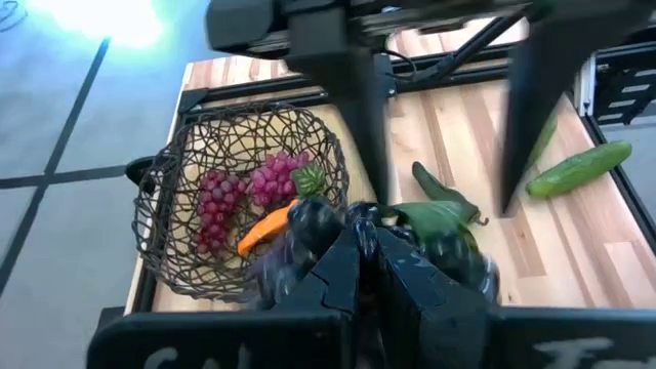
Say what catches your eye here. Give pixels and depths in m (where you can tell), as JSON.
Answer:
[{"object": "orange carrot", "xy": [264, 228], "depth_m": 0.501}, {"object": "leaf", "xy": [441, 220]}, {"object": "grapes", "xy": [273, 181], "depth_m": 0.516}]

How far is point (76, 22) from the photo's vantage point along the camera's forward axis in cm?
260.3

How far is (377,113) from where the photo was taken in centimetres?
14.1

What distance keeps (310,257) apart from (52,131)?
257.2 cm

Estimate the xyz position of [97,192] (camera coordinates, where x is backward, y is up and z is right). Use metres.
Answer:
(-1.719, -0.024, -1.219)

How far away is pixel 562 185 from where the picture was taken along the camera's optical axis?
48.4cm

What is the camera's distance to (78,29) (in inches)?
100.28

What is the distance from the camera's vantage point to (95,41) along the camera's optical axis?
243.4 centimetres

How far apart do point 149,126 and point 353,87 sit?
6.868 ft

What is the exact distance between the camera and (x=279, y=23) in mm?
128

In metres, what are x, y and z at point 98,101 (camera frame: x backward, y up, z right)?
(-2.081, 0.543, -1.471)

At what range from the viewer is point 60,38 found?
2.514 metres

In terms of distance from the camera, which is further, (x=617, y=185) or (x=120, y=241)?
(x=120, y=241)

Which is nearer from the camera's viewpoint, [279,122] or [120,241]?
[279,122]

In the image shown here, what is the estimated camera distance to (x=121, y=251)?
1523mm

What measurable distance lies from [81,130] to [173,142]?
1.828 meters

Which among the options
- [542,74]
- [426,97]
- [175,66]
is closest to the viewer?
[542,74]

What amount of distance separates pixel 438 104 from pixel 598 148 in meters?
0.257
